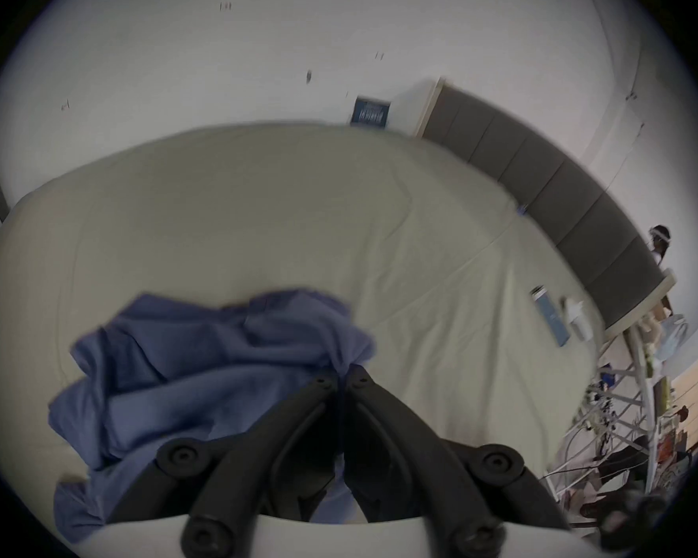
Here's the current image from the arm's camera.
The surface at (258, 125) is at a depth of 22.4 inches.
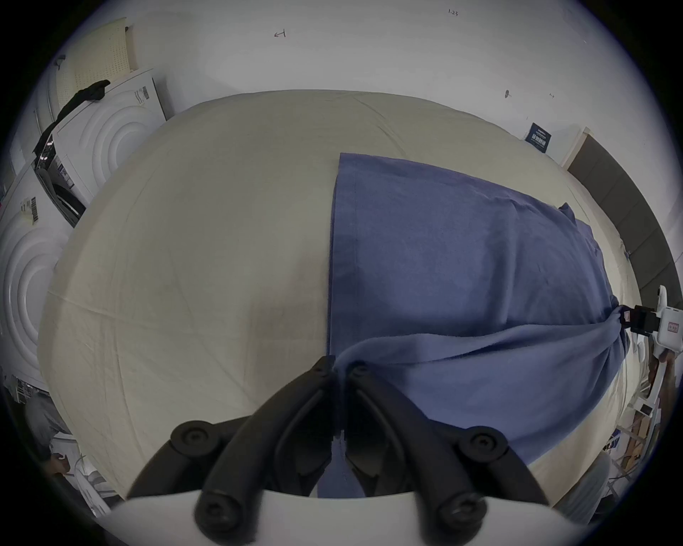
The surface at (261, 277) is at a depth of 6.0 inches.
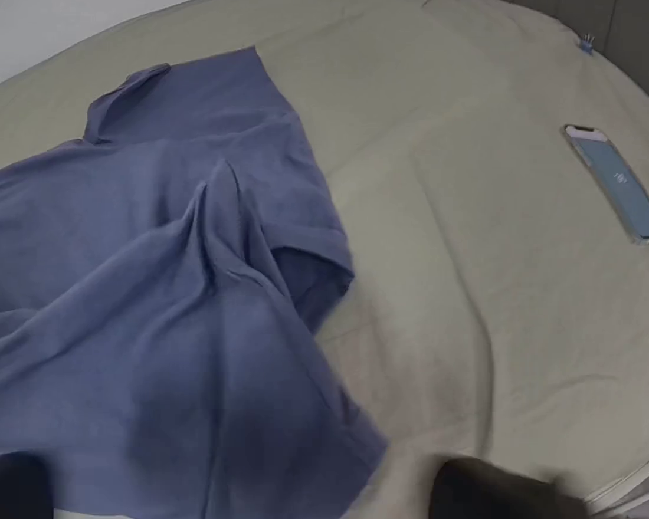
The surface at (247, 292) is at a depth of 7.4 inches.
